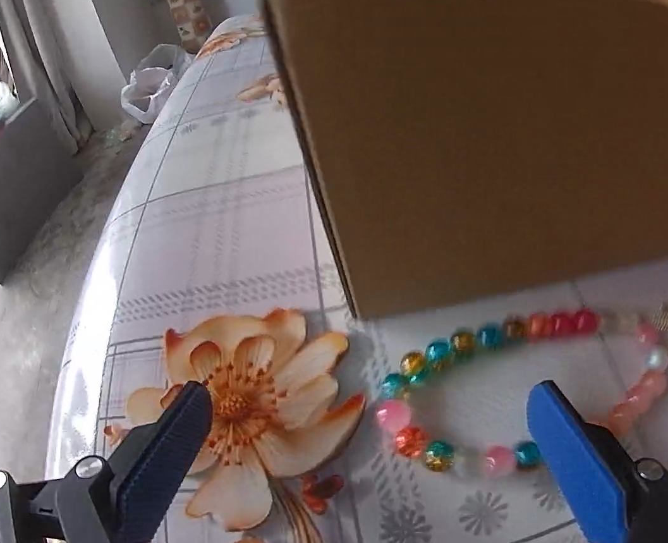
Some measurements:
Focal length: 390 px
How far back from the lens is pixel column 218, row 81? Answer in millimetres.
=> 327 millimetres
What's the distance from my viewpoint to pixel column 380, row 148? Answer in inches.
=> 3.4 inches
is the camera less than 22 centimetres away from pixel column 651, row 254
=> Yes
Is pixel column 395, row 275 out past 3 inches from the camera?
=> Yes
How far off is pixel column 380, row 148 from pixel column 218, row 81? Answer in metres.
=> 0.311 metres
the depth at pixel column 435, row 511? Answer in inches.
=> 3.8 inches
